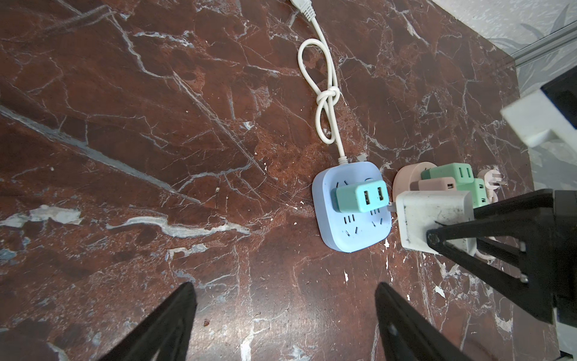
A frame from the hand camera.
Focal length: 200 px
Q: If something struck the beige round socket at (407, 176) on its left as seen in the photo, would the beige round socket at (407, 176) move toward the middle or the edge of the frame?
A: the edge
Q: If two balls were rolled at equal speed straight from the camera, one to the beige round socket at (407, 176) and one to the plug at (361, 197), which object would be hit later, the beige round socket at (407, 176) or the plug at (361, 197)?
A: the beige round socket
